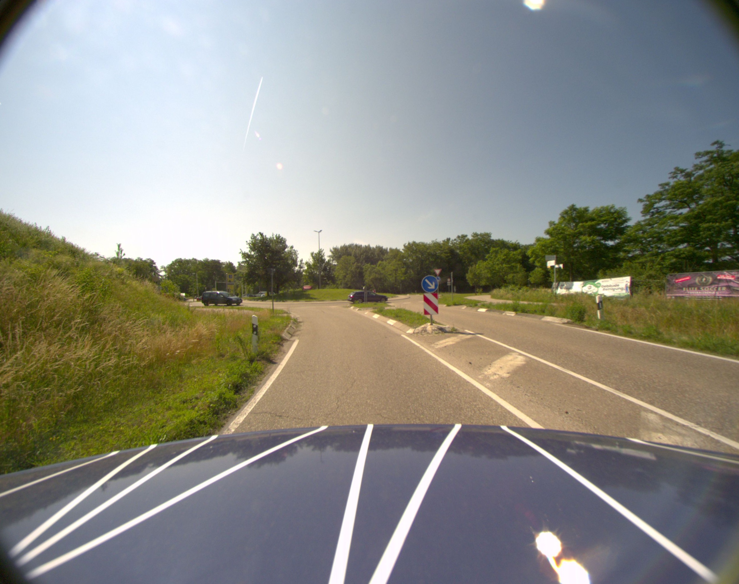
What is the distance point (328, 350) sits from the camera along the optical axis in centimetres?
752

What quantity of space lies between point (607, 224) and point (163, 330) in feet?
107

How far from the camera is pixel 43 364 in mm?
3756

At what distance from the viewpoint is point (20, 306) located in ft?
18.4

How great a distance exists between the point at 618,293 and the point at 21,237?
3110cm

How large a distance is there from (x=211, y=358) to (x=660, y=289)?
2540cm

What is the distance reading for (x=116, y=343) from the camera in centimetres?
558

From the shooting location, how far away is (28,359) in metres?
3.73

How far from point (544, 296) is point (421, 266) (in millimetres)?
44364

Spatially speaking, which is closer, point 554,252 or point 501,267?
point 554,252

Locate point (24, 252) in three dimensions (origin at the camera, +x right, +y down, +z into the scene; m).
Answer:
(-10.78, -1.30, 8.06)

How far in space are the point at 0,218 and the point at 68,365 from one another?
1032cm

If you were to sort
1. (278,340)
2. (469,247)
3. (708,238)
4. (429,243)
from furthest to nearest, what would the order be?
(469,247), (429,243), (708,238), (278,340)

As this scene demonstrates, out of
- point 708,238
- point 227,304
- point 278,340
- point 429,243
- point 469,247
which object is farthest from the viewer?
point 469,247

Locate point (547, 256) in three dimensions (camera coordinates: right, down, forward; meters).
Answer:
(16.98, -3.68, 24.93)

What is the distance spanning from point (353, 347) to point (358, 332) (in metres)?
2.55

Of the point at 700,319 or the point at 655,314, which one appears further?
the point at 655,314

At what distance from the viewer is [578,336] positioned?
26.0 ft

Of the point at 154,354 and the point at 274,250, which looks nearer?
the point at 154,354

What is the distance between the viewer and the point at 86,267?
953cm

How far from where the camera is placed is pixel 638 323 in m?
9.72

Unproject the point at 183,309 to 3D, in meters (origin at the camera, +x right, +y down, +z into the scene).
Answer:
(-9.95, 0.80, 13.79)

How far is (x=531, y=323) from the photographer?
11.0 meters
